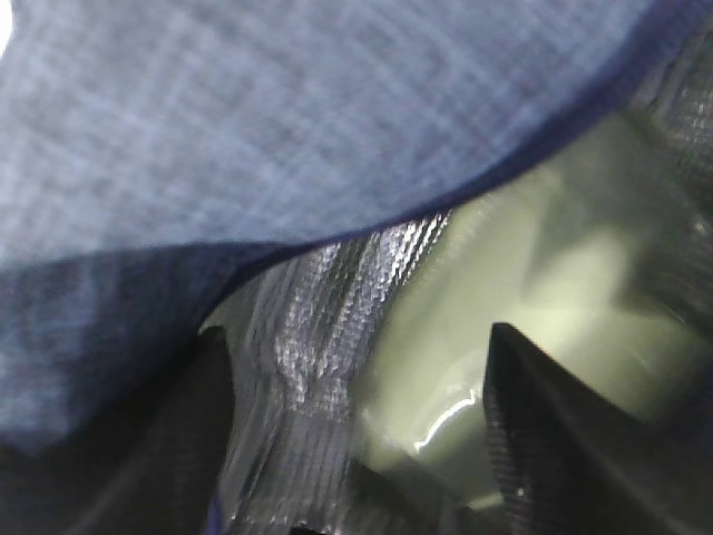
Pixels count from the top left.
Estimate how far from the lens pixel (116, 479) is. Use centimeters. Roughly is fine. -> 7 centimeters.
Give the 3D distance separating pixel (662, 105) and pixel (116, 479). Use centimeters. Roughly is fine. -> 22 centimeters.
Pixel (15, 476) — depth? Use centimeters. Roughly is fine. -> 7 centimeters.
